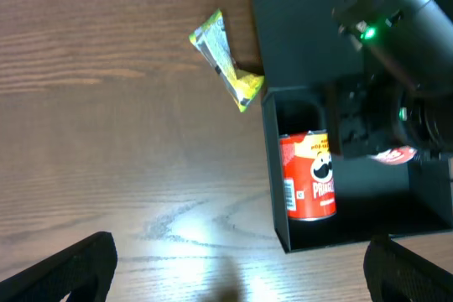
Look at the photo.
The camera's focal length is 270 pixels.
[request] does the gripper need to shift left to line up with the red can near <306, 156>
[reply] No.
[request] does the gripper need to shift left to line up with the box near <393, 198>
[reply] No.
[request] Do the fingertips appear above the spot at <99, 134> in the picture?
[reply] No.
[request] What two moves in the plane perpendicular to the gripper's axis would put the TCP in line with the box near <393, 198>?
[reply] It's 22.0cm right and 15.6cm down.
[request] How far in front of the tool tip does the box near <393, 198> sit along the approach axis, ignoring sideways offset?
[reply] 24.5cm or so.
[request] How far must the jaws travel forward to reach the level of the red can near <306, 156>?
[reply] 19.8cm.
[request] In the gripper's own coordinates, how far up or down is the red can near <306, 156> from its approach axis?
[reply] Move the gripper 6.6cm down.
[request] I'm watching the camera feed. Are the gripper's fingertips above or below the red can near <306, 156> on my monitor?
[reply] In the 2D image, the gripper's fingertips are below the red can near <306, 156>.
